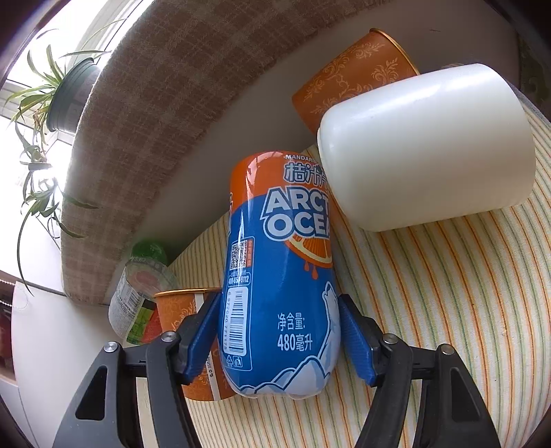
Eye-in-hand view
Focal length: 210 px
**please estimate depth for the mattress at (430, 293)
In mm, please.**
I'd estimate 91 mm.

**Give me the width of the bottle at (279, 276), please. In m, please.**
Looks like 0.054 m.

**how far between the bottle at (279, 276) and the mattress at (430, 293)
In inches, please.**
Close to 3.3 in.

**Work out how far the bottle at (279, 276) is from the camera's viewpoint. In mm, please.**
89 mm or so.

